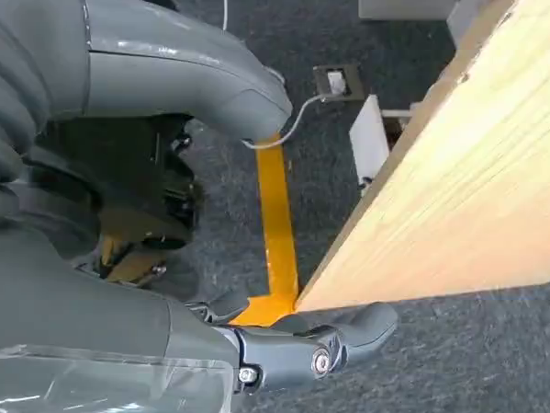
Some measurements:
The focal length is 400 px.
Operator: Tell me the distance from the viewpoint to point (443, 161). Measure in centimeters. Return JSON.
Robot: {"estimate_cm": 26.0}
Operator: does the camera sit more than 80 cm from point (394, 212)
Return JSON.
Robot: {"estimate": false}
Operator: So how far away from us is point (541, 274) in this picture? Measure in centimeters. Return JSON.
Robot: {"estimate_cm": 74.8}
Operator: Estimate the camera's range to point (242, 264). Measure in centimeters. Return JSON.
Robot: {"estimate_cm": 82.0}
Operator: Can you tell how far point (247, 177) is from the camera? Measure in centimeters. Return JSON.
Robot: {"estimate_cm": 90.2}
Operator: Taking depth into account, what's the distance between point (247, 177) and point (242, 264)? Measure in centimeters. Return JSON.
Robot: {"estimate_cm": 20.2}
